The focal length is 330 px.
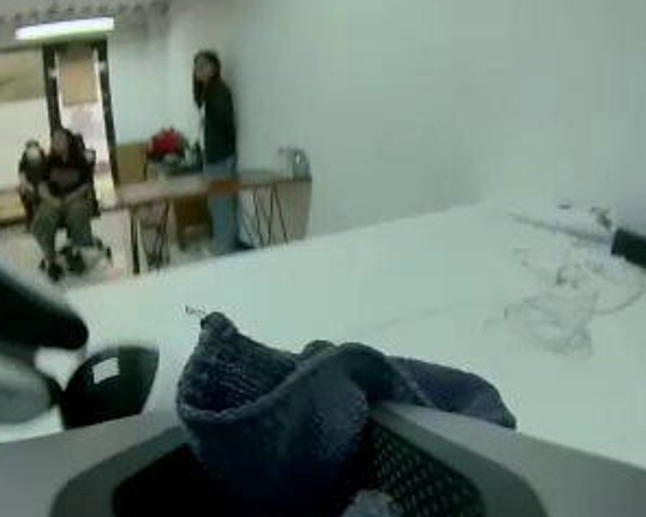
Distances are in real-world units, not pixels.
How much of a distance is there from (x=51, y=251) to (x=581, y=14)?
320.6cm

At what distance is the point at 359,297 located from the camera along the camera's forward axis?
40.8 cm

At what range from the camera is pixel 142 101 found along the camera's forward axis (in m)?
3.78

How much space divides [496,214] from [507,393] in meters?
0.58

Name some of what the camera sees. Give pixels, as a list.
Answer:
- crumpled dark blue cloth [308,463]

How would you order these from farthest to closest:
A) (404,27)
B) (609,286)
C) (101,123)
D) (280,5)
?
(101,123) > (280,5) > (404,27) > (609,286)

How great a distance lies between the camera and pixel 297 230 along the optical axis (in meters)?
1.80

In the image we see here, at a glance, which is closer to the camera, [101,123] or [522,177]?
[522,177]

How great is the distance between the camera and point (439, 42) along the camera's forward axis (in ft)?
2.83

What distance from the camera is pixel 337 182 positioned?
4.712ft

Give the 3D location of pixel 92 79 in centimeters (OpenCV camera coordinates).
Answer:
(-302.7, -234.5, 344.4)

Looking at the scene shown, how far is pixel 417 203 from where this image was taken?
110.0cm

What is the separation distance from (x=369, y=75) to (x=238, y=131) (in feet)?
4.41

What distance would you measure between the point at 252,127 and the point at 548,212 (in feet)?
5.96

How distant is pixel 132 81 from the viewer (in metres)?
3.64

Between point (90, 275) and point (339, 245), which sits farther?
point (90, 275)

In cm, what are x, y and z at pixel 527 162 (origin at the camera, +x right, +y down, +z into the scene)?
(53.1, -24.4, 76.5)

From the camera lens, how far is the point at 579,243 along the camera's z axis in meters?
0.53
